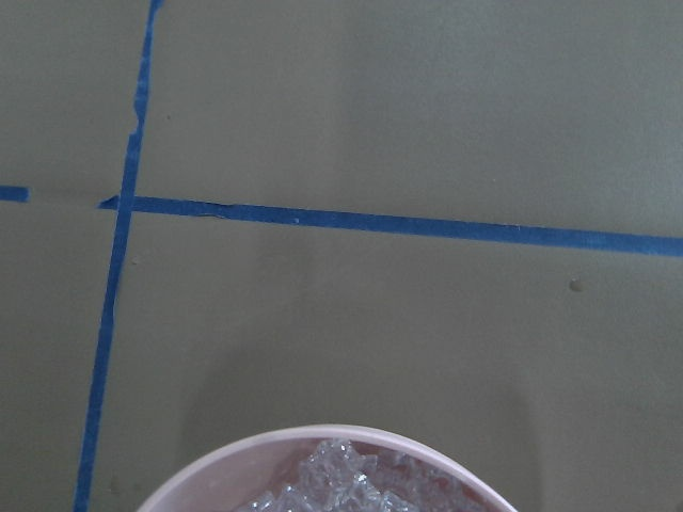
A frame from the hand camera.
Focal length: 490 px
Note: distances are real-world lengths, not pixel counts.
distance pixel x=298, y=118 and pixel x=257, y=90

About 3.3 centimeters.

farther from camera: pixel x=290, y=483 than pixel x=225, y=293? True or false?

False.

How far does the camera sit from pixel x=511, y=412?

About 27.0 centimeters.

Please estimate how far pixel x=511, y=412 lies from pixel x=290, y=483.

About 12.4 centimeters.

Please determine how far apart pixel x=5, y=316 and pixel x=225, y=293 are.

About 15.3 centimeters.

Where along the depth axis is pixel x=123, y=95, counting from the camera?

About 32.4 centimeters.

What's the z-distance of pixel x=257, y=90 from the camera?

About 30.9 centimeters.

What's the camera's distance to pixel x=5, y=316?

About 32.3 centimeters.

